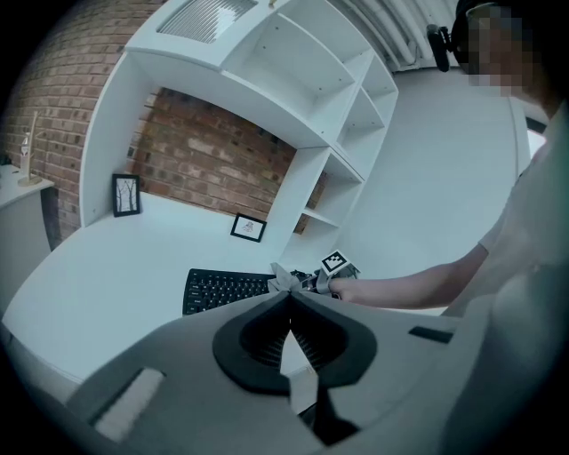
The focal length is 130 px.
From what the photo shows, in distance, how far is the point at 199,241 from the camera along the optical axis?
45.5cm

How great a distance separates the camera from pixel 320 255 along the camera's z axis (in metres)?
0.70

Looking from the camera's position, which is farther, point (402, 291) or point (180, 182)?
point (180, 182)

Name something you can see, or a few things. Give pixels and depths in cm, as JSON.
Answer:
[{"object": "keyboard", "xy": [222, 288], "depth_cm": 29.6}]

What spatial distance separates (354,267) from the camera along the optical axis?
30.9 centimetres

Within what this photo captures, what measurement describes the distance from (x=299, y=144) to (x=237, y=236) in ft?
1.70

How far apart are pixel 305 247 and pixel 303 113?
73.4 cm

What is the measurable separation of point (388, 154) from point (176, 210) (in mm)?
1250

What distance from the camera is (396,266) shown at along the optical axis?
0.60m

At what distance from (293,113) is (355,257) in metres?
0.82

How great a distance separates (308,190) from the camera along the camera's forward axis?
18.96 inches

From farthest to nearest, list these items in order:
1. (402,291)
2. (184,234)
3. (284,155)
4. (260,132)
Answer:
(284,155), (260,132), (184,234), (402,291)

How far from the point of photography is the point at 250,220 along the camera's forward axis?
64.1cm

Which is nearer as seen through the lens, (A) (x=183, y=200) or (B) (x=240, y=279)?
(B) (x=240, y=279)

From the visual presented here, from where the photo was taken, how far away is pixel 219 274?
330 mm

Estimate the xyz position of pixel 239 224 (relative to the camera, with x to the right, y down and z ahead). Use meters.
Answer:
(-0.228, -0.008, 0.623)

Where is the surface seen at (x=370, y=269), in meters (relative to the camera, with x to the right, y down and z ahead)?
(0.495, 0.261, 0.704)

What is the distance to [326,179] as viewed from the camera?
2.564 feet
